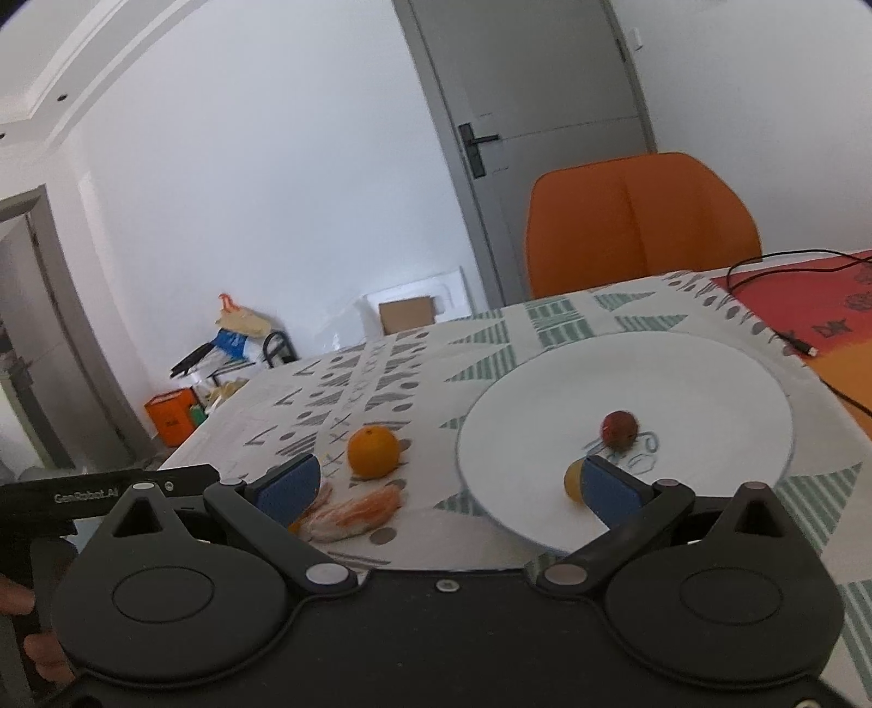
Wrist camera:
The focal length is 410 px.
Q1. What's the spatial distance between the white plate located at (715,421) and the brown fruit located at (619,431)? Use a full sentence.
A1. From the white plate located at (715,421) to the brown fruit located at (619,431) it is 0.068 meters.

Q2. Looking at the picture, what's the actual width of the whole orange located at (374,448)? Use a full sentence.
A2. The real width of the whole orange located at (374,448) is roughly 0.041 meters.

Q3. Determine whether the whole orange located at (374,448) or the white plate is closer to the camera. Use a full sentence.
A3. Between the whole orange located at (374,448) and the white plate, the one that comes first in depth is the white plate.

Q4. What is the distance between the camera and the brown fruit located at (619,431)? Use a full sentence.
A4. The distance between the camera and the brown fruit located at (619,431) comes out to 0.237 meters.

